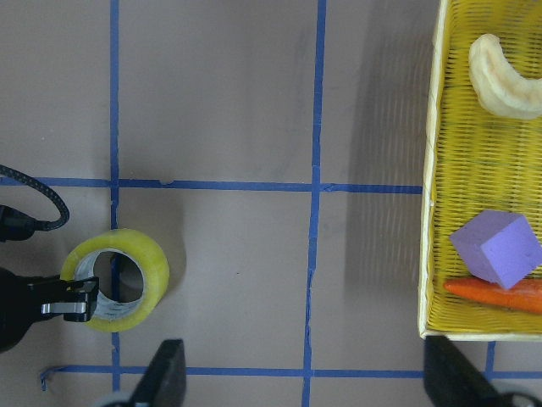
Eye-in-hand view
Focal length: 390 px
What's the camera depth reading for the point at [163, 373]? Report lengths in millimetres. Number only.
=> 120
The point at [106, 238] from the point at [41, 19], distance? Report lengths in millimetres. Number only.
=> 268
What's the range from the camera to the point at [179, 389]? Report lengths in millimetres. Number only.
=> 139
Is the point at [106, 238] in excess of 200 mm from the lens?
=> yes
distance from camera to the point at [41, 19]? Report lengths in millimetres. Number only.
=> 454
If I'm looking through this camera, how far away is the point at [66, 76]? Report lengths in millimetres. Number only.
=> 461
Work out how far the point at [163, 373] is from the point at [66, 76]. Report lengths in millimetres. Number only.
=> 449
